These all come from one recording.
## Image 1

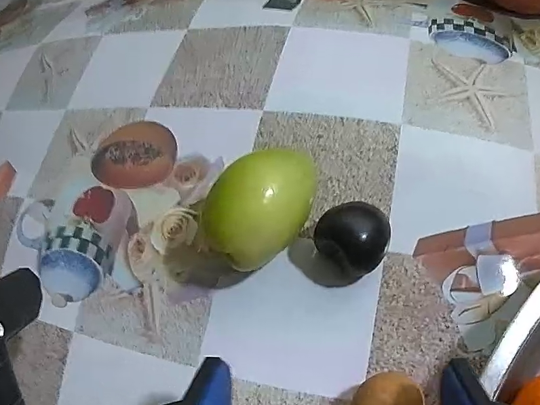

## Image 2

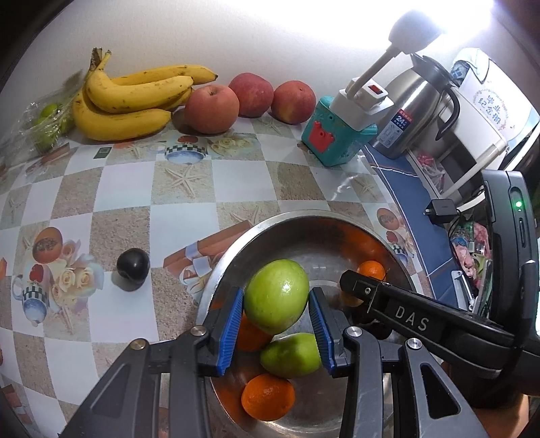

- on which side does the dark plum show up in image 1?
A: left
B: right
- B: right
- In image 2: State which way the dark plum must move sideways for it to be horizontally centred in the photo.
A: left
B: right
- B: right
